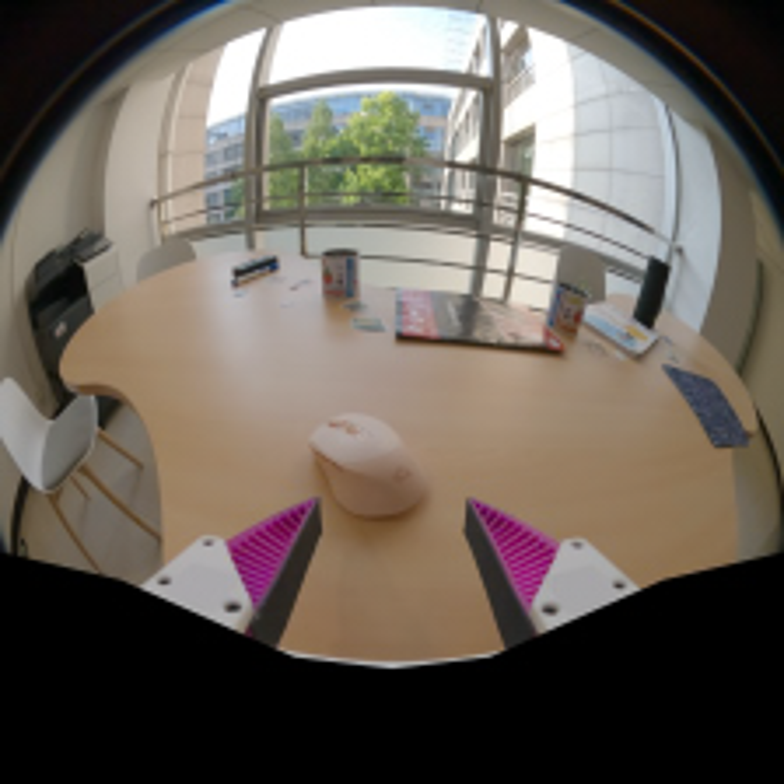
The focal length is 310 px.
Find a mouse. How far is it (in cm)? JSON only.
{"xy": [365, 463], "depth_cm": 22.1}
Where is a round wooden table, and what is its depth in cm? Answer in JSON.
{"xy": [211, 386], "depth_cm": 33.6}
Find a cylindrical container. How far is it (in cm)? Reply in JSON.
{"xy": [341, 271], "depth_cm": 52.3}
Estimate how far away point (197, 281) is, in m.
0.691
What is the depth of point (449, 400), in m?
0.339
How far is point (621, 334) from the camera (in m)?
0.522
